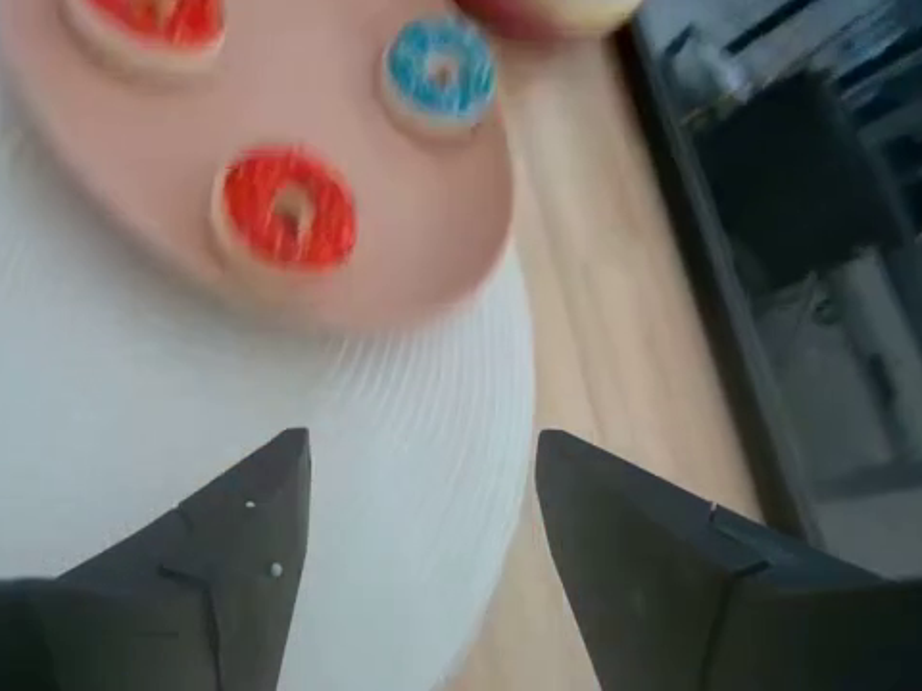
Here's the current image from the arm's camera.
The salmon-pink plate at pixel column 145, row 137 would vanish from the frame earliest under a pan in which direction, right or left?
right
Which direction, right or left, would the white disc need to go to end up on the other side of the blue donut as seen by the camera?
right
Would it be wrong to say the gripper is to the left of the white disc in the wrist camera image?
yes
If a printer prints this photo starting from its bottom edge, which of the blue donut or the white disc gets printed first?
the white disc
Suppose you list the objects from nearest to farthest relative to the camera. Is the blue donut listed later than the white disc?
yes
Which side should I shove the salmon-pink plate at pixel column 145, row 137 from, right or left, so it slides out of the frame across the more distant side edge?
left
